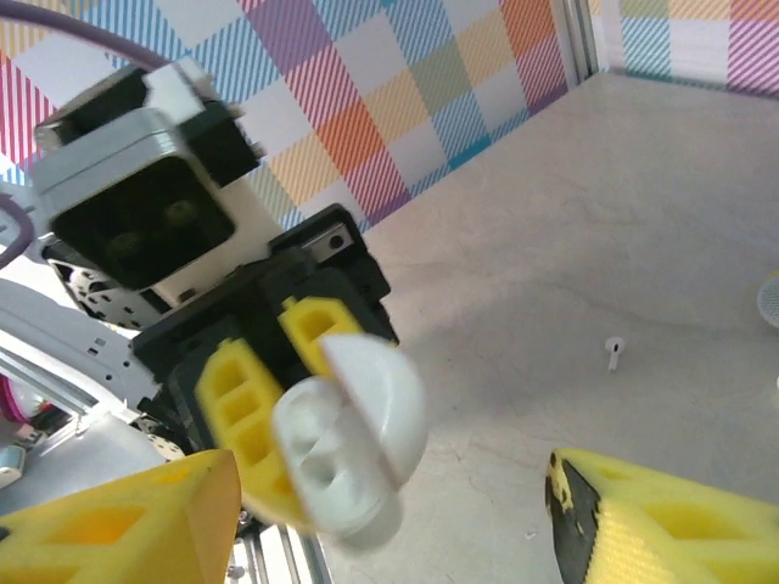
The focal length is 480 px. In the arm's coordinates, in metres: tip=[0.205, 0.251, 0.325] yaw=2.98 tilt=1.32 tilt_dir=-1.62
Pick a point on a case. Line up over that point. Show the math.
Case: pixel (347, 456)
Spot straight below the gripper: below the image
Gap right in the image ≈ -0.018 m
Gap up in the image ≈ 0.016 m
Image right, in the arm's axes = (cos(yaw), sin(yaw)) = (cos(2.98), sin(2.98)) = (-0.987, 0.161)
Image up, in the arm's axes = (-sin(yaw), cos(yaw)) = (-0.161, -0.987)
Move = gap right × image right + gap up × image up = -0.018 × (-0.987, 0.161) + 0.016 × (-0.161, -0.987) = (0.015, -0.019) m
Target = tip + move = (0.205, 0.251) + (0.015, -0.019) = (0.220, 0.232) m
Distance to move = √(0.015² + (-0.019)²) = 0.024 m
Lined up already (within 0.02 m)? 0.024 ≥ 0.02, so no
